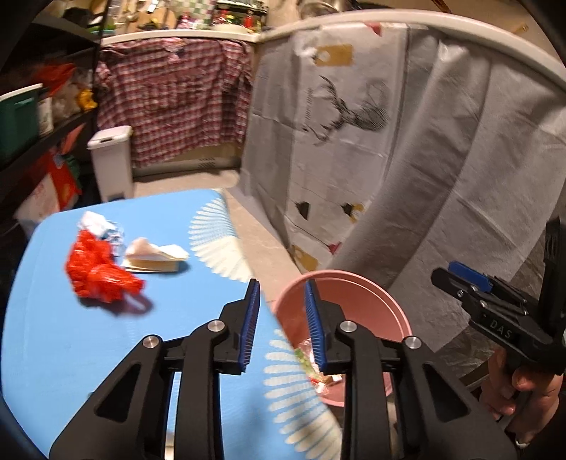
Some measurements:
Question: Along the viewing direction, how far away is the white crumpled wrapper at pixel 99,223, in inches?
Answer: 10.7 inches

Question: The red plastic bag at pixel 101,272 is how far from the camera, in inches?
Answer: 7.5 inches

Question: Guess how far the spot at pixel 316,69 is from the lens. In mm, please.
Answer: 429 millimeters

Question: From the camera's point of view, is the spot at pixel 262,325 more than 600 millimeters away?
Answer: nope

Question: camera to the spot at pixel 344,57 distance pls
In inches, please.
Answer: 14.3 inches

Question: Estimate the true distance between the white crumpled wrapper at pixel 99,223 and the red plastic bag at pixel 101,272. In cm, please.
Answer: 14.0 centimeters

